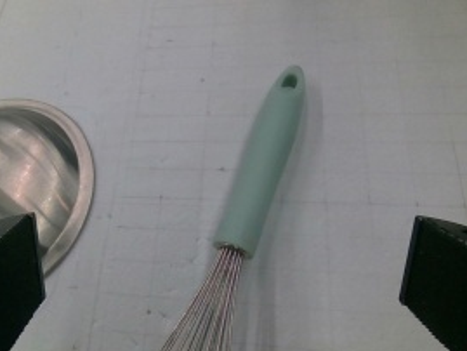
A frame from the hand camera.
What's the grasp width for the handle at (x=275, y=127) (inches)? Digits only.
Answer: 0.9
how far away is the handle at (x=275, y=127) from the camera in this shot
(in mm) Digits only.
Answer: 210
